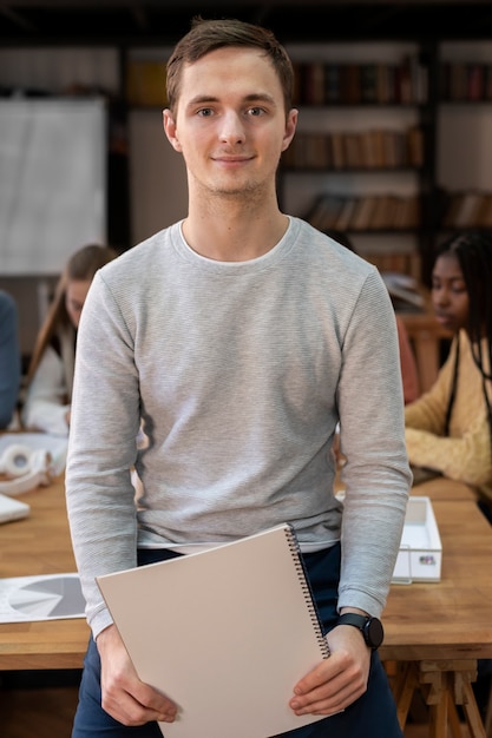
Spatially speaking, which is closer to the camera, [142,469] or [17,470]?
[142,469]

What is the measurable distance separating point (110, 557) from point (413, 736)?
1.28 meters

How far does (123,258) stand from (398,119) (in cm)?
583

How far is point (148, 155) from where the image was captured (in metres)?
7.03

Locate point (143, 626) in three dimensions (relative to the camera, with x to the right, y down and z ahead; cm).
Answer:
(-13, 33, 132)

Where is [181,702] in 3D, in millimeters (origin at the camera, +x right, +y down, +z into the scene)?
(-88, 450, 1386)

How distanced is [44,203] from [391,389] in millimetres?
4989

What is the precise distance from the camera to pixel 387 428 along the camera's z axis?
4.97ft

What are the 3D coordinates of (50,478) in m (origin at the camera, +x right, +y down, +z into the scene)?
(-0.45, 0.25, 2.38)

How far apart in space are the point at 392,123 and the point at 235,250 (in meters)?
5.81

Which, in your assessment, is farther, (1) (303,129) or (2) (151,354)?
(1) (303,129)

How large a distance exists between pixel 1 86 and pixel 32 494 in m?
5.05

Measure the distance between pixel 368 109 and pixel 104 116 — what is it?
192 centimetres

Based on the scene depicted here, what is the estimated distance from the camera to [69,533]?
2.04m

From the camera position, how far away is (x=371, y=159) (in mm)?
6859

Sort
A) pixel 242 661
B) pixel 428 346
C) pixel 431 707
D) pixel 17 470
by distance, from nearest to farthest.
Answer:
pixel 242 661 → pixel 431 707 → pixel 17 470 → pixel 428 346

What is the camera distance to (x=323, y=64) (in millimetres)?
6715

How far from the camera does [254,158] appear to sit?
1.44 meters

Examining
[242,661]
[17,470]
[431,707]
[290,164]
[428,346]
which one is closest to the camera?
[242,661]

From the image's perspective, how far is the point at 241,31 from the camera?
4.72 feet

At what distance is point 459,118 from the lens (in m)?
7.05

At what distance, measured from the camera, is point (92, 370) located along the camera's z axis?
1.51 m
